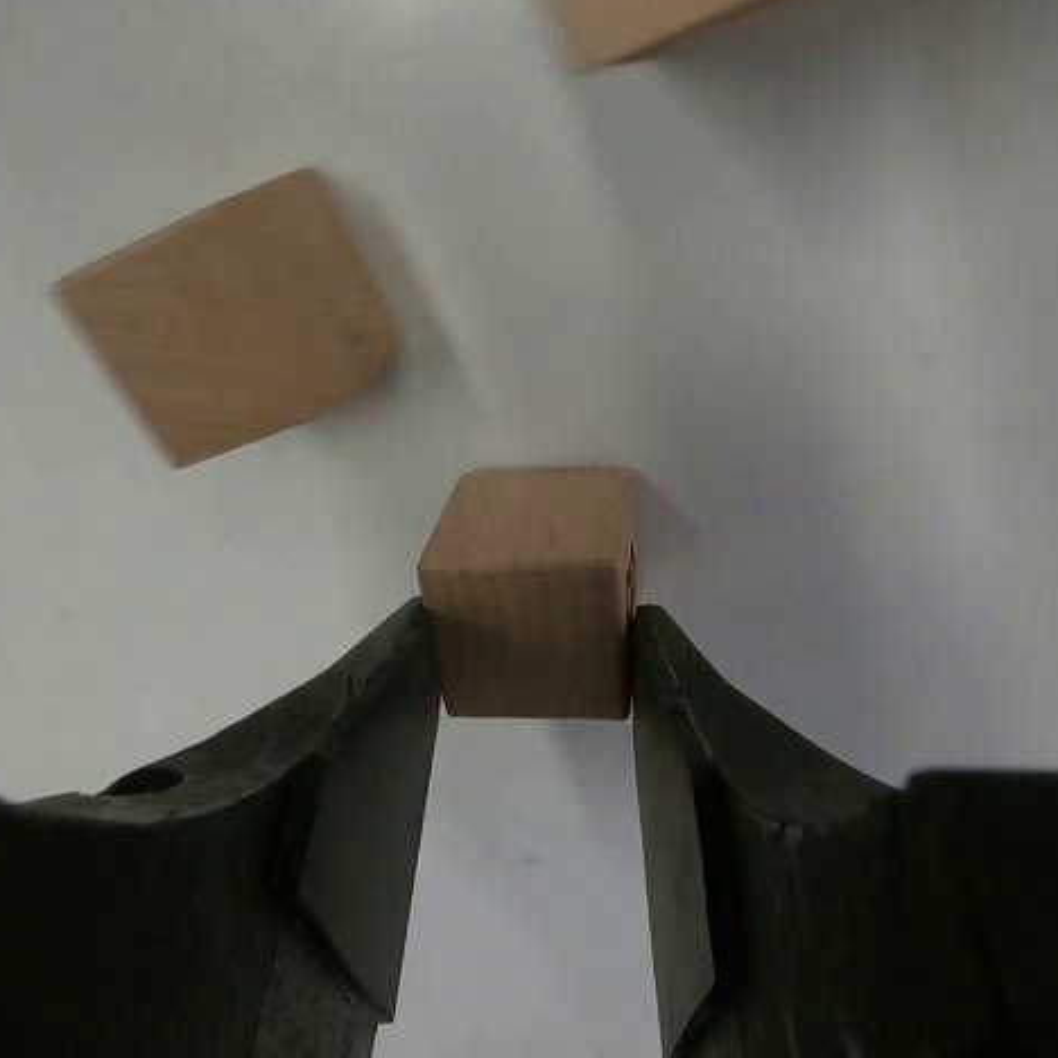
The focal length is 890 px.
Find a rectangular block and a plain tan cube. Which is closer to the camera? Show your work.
Rectangular block: at (618, 16), depth ≈ 6.6 cm
Plain tan cube: at (527, 566), depth ≈ 12.6 cm
Depths: 6.6 < 12.6
Closer to the camera: rectangular block
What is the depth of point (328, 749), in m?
0.085
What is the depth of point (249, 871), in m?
0.063
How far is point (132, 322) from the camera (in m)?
0.119
